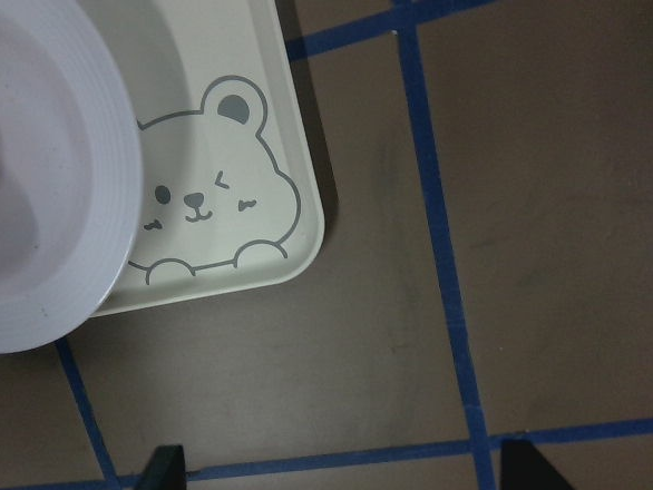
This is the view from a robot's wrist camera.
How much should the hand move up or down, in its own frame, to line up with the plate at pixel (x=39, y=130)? Up: 123 mm
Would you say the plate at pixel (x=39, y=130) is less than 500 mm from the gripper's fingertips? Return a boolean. True
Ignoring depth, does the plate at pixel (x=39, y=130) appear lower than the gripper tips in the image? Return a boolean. False
